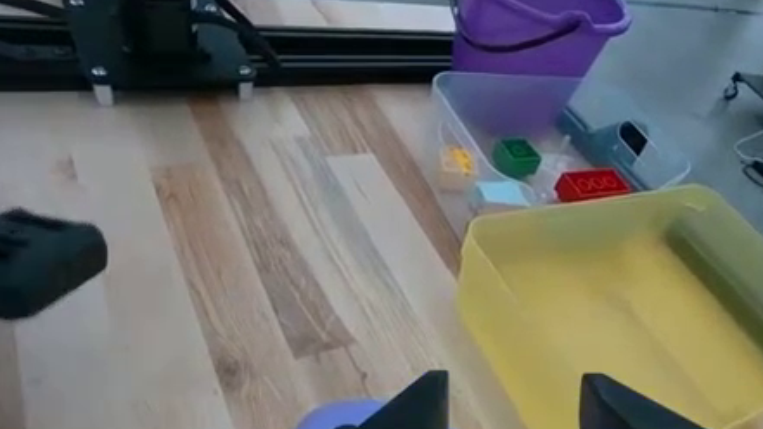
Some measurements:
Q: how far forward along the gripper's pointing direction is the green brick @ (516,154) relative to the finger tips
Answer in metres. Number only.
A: 0.432
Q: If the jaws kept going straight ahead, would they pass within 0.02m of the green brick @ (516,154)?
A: No
